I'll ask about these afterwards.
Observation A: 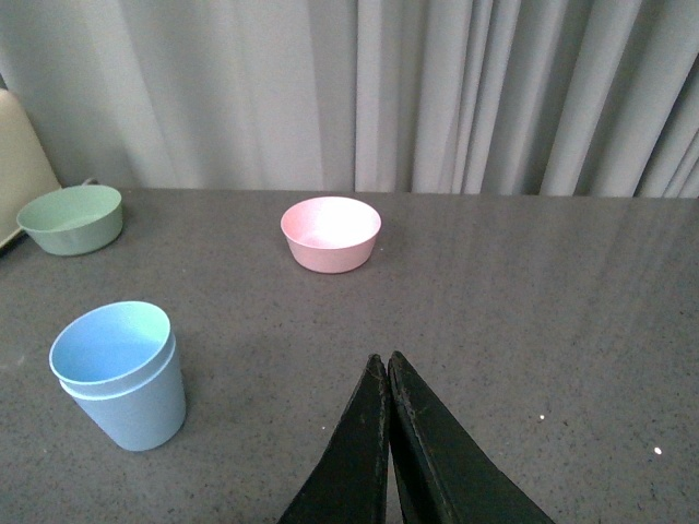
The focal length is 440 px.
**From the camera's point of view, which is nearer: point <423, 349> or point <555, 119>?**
Point <423, 349>

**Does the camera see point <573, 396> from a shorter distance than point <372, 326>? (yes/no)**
Yes

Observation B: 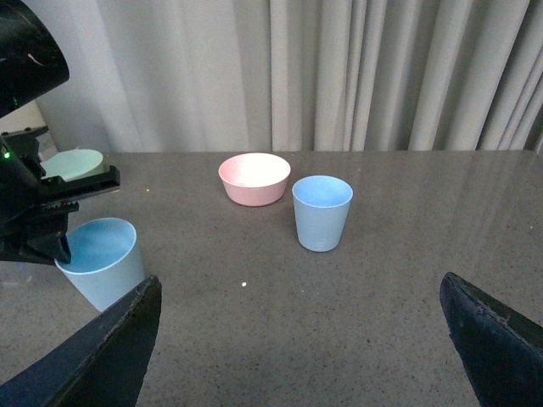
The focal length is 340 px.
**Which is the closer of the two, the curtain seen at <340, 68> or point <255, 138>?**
The curtain seen at <340, 68>

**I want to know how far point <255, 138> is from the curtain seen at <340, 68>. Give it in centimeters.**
22.4 cm

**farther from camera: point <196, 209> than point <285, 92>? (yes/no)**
No

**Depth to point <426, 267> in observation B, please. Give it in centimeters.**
43.8 cm

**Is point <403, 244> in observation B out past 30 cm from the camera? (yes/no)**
Yes

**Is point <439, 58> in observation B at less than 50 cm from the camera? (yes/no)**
No

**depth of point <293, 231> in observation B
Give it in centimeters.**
50.4 cm

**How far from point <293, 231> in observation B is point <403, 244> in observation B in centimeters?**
15.8 cm

